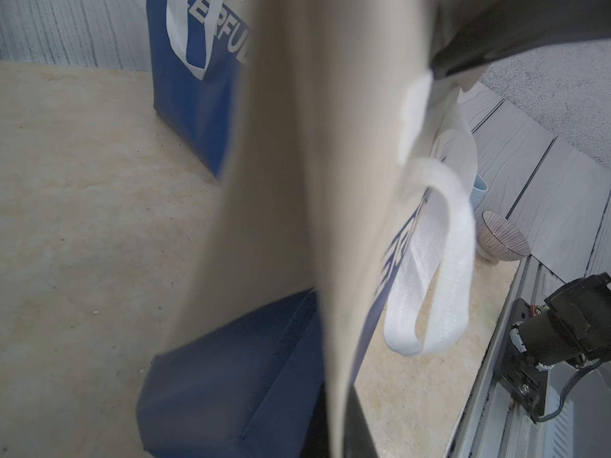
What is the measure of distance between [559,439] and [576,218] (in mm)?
440

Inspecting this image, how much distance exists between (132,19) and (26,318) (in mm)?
444

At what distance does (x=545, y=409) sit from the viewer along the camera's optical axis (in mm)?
296

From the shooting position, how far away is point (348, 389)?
0.074 metres

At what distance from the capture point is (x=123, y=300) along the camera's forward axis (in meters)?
0.234

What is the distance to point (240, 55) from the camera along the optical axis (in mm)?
267

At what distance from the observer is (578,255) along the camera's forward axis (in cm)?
51.5

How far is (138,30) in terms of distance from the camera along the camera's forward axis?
1.512 ft

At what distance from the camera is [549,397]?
0.311m

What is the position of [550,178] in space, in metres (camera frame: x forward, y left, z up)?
(0.517, -0.536, 0.105)

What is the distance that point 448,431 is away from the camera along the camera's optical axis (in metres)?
0.251

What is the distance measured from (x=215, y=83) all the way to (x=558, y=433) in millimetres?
573

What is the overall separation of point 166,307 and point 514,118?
71.8 cm

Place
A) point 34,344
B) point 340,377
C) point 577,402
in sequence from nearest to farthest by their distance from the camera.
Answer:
point 340,377 → point 34,344 → point 577,402

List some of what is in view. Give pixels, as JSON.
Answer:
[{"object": "white handle", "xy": [430, 278]}]

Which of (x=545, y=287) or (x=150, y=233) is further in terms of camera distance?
(x=545, y=287)

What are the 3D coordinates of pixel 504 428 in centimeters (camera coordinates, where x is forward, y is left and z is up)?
(27.1, -23.6, -22.1)

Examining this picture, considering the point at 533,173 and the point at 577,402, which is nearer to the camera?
the point at 577,402
